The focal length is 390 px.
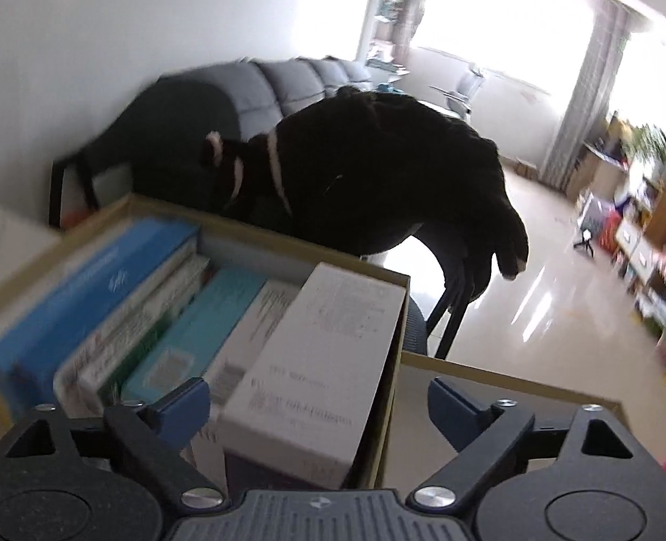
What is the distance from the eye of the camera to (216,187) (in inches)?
30.73

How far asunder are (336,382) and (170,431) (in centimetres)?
9.5

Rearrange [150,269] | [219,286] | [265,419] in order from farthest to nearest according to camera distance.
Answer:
1. [219,286]
2. [150,269]
3. [265,419]

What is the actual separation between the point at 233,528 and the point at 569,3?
4.87 m

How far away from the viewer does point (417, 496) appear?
5.9 centimetres

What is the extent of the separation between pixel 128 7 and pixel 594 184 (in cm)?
403.7

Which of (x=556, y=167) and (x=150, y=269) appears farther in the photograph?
(x=556, y=167)

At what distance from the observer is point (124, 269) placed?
22.9 centimetres

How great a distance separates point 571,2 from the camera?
2.95m

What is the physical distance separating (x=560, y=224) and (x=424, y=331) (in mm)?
2964

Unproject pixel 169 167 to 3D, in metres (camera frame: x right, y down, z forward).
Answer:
(-0.439, -0.284, 0.989)

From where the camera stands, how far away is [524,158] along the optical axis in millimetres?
3992

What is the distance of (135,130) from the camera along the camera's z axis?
918 millimetres

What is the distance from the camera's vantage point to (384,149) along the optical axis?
29.55 inches

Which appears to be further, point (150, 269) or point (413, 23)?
point (413, 23)

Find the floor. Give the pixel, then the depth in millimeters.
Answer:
[543,304], 2011 millimeters

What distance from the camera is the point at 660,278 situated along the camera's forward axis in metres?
2.06

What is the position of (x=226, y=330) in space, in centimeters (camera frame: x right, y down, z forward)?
(-6.6, 3.7, 23.9)
